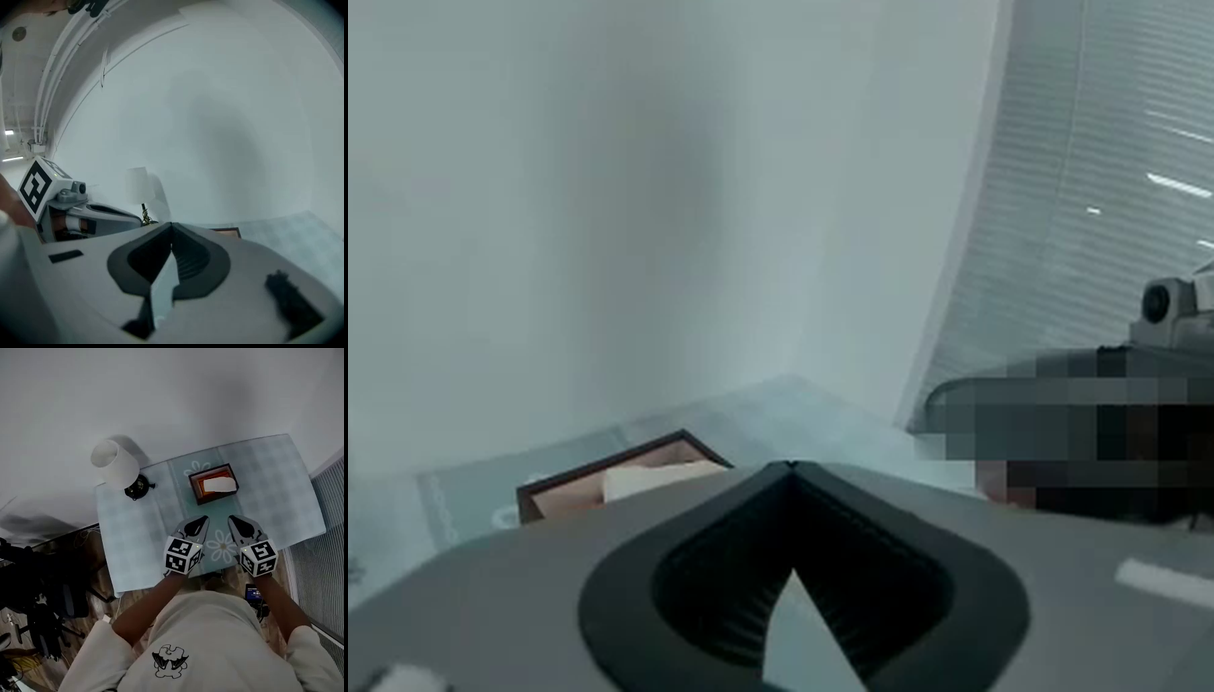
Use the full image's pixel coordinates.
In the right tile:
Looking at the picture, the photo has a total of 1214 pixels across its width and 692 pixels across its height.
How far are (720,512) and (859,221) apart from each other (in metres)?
0.789

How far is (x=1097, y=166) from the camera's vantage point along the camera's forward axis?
0.511 meters

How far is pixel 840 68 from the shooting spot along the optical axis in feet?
2.061

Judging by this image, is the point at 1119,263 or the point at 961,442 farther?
the point at 1119,263

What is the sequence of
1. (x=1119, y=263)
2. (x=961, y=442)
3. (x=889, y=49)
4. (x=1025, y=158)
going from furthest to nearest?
1. (x=889, y=49)
2. (x=1025, y=158)
3. (x=1119, y=263)
4. (x=961, y=442)

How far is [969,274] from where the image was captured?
2.240 ft

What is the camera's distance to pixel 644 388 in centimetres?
56.7

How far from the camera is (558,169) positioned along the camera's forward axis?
1.123ft

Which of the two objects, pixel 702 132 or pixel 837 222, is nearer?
pixel 702 132

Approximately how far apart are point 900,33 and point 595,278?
850 mm

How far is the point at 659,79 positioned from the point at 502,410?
454 mm

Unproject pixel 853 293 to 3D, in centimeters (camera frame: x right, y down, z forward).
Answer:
(16.4, -11.6, 80.8)

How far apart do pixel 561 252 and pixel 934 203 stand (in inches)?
26.68

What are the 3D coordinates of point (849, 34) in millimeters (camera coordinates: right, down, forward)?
(140, -654, 604)

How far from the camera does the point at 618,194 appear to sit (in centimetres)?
41.0

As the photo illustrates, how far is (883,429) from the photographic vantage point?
766mm

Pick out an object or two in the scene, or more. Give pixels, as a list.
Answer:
- box (622, 473)

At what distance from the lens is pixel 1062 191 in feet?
1.835
